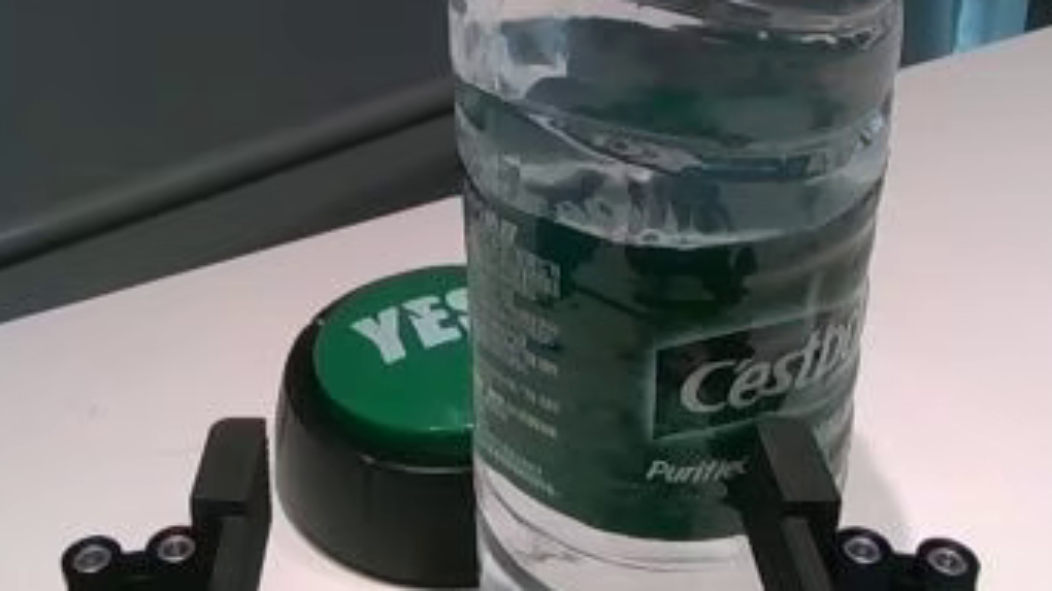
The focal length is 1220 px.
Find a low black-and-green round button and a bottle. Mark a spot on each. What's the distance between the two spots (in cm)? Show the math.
Low black-and-green round button: pixel (382, 369), depth ≈ 26.6 cm
Bottle: pixel (682, 63), depth ≈ 14.9 cm
Difference in the image plane ≈ 7.5 cm
Depth difference = 26.6 - 14.9 = 11.7 cm
Total distance = sqrt(difference in the image plane^2 + depth difference^2) = sqrt(7.5^2 + 11.7^2) = 13.9 cm
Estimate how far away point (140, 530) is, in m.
0.284
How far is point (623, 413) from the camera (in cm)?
17.2
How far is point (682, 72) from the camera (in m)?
0.149
